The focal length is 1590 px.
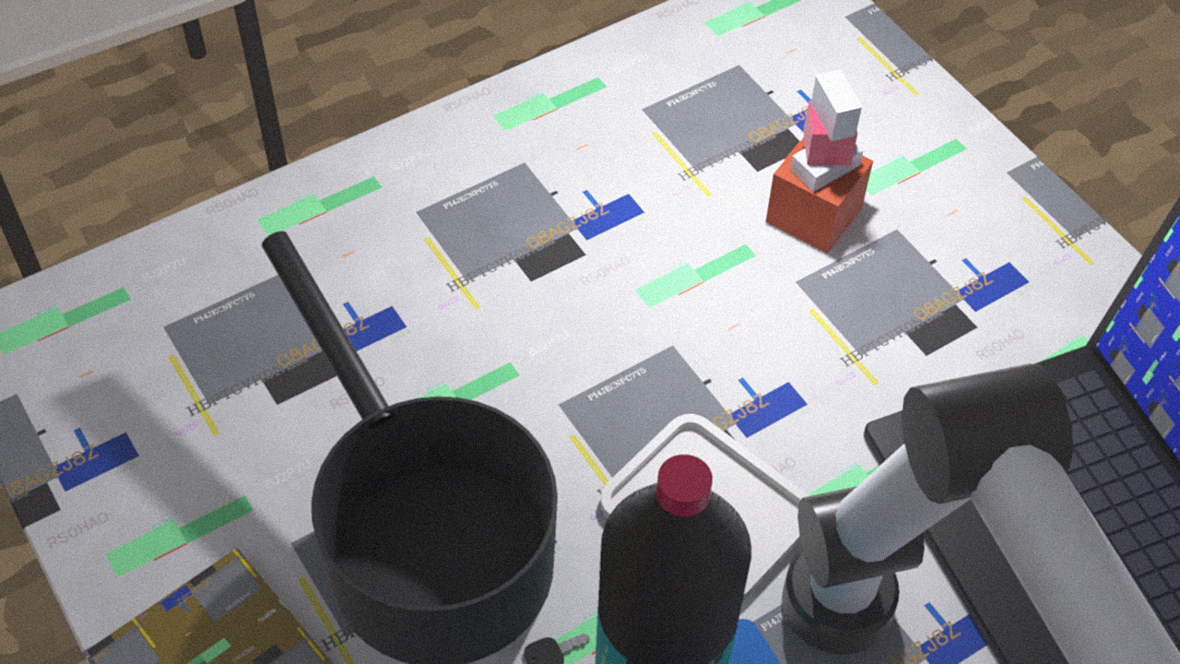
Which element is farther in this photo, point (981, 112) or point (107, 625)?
point (981, 112)

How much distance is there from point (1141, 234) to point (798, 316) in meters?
1.309

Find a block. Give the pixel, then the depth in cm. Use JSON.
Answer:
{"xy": [818, 207], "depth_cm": 131.6}

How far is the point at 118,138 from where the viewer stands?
250.6cm

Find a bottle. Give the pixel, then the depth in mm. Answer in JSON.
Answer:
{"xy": [672, 572], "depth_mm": 882}

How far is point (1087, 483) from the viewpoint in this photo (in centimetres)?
120.6

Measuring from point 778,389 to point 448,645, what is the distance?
0.348 metres

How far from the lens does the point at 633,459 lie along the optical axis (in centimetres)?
121.5

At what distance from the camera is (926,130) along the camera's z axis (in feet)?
4.715

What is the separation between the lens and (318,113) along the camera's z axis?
8.351 feet

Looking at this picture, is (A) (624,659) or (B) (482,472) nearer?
(A) (624,659)

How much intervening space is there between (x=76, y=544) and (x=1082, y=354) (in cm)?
79.7

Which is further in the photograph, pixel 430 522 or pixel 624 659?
pixel 430 522

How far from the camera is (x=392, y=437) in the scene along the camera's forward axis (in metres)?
1.165

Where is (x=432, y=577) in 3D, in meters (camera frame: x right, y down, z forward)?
(-0.115, 0.180, 1.160)

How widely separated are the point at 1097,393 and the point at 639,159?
440 millimetres

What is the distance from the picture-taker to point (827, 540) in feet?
3.393

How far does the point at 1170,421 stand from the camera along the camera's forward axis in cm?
121.2

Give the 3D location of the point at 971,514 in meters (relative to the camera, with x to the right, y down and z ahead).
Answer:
(0.286, 0.137, 1.190)
